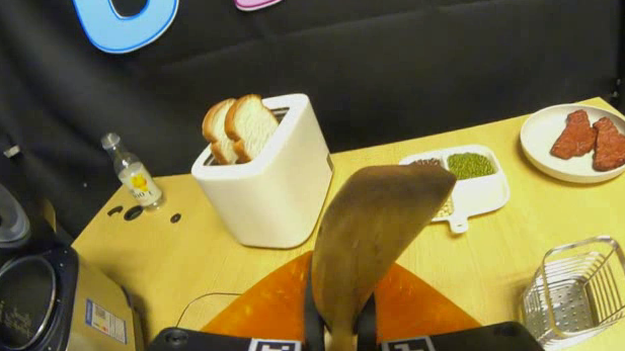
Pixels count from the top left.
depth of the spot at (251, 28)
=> It's roughly 56.9 cm from the lens.
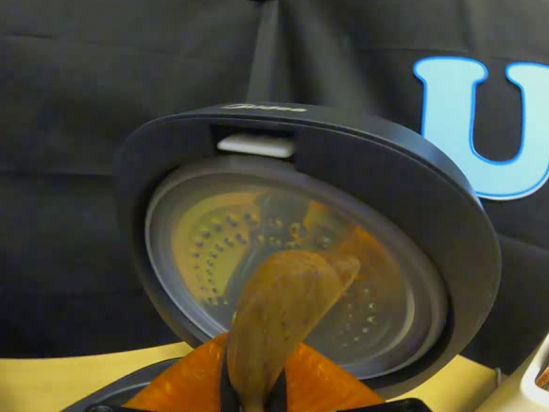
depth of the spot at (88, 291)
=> It's roughly 83.6 cm from the lens.
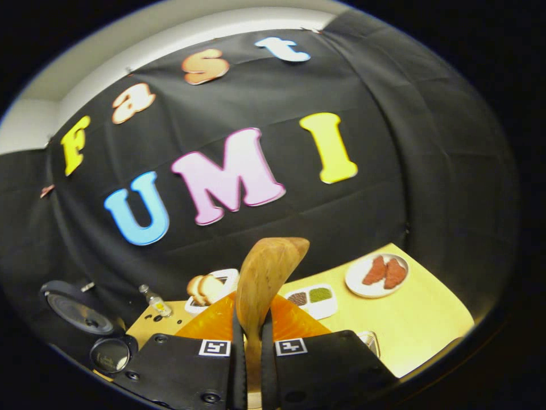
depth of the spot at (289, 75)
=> It's roughly 62.9 cm from the lens.
